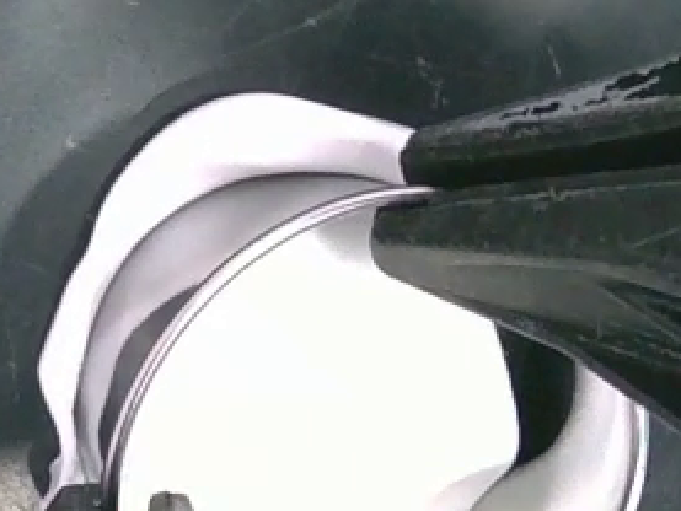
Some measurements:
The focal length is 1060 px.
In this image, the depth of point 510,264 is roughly 0.120 m.
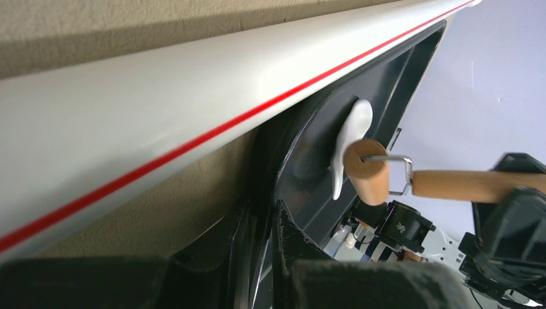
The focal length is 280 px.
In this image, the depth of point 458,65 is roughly 0.633 m.
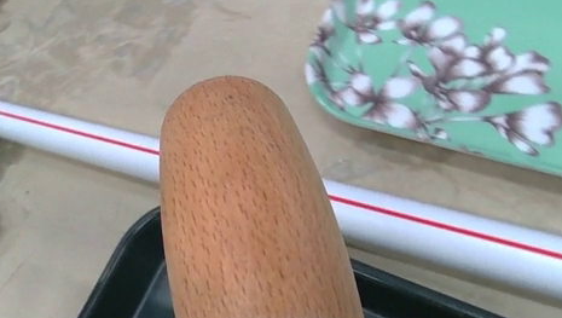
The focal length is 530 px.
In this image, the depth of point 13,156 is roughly 0.373 m.
